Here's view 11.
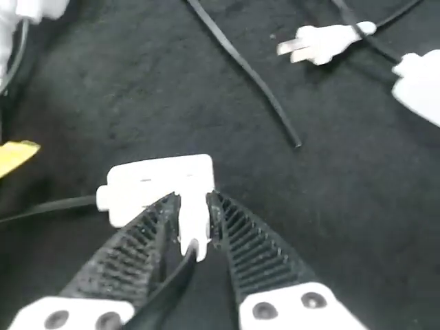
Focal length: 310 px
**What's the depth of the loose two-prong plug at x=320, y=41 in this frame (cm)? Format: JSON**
{"answer_cm": 16.2}

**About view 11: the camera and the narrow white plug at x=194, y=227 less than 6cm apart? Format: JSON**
{"answer": false}

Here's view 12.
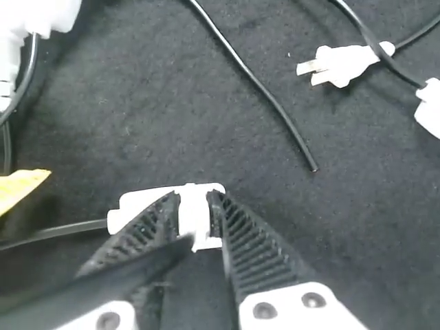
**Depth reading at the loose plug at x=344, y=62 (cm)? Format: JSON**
{"answer_cm": 14.9}

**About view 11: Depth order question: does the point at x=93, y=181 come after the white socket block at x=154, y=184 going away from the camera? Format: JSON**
{"answer": true}

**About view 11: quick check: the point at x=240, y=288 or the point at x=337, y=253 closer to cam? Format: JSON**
{"answer": "point at x=240, y=288"}

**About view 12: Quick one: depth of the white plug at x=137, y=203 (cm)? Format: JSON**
{"answer_cm": 13.7}

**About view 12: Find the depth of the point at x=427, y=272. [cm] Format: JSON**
{"answer_cm": 15.7}

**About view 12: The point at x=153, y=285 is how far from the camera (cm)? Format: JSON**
{"answer_cm": 8.6}

